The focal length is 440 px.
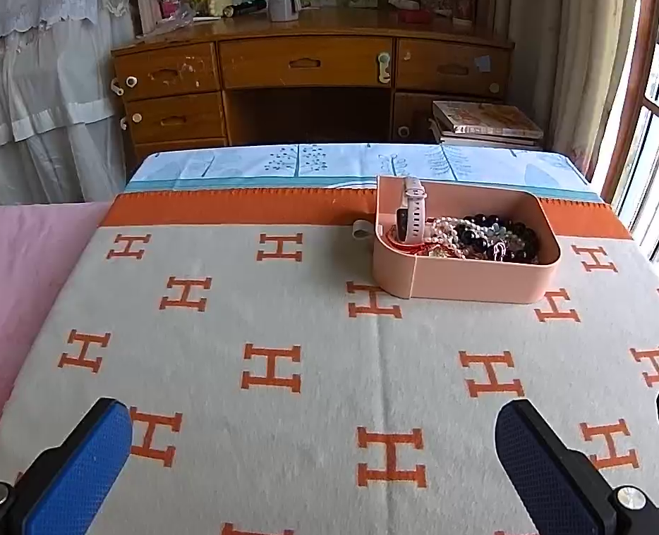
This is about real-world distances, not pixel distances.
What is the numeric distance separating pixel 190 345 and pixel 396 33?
1040 mm

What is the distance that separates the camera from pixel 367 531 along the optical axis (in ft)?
0.764

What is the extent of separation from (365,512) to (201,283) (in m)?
0.258

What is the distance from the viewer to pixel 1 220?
736mm

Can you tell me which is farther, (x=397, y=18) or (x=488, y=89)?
(x=397, y=18)

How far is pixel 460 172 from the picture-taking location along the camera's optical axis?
56.2 cm

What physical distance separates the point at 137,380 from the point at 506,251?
0.353 metres

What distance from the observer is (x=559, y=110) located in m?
0.833

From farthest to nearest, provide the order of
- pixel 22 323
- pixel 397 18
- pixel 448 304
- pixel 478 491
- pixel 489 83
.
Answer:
pixel 397 18, pixel 489 83, pixel 22 323, pixel 448 304, pixel 478 491

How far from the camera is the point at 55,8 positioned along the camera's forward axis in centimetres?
98.9

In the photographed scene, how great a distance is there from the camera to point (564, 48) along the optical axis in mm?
808

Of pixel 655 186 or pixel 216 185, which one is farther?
pixel 655 186

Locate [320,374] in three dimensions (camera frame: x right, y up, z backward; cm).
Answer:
(-0.6, -8.2, -32.5)

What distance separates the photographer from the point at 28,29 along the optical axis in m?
1.001

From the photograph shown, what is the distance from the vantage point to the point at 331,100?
149.3 centimetres

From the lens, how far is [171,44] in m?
1.079

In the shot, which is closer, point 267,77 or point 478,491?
point 478,491

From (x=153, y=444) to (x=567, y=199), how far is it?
1.817 ft

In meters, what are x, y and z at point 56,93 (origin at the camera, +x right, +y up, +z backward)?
(-0.836, 0.551, -1.072)

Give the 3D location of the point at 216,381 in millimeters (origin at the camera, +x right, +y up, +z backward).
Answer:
(-87, -88, -320)

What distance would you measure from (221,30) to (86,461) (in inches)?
51.88

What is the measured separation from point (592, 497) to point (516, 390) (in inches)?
10.39

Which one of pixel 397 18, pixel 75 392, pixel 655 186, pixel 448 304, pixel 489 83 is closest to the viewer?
pixel 75 392
